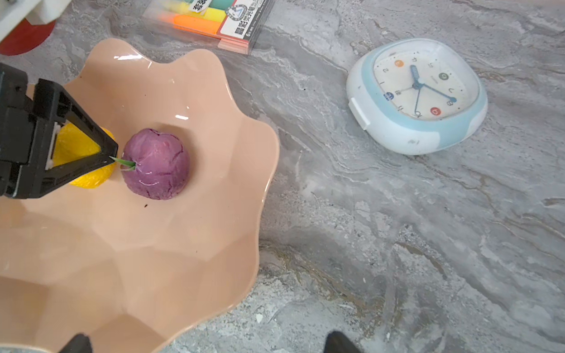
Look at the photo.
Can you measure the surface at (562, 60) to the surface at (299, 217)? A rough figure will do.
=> Around 30 centimetres.
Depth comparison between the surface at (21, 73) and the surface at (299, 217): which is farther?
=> The surface at (299, 217).
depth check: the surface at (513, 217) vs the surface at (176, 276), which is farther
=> The surface at (513, 217).
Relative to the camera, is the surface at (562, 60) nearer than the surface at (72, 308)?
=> No.
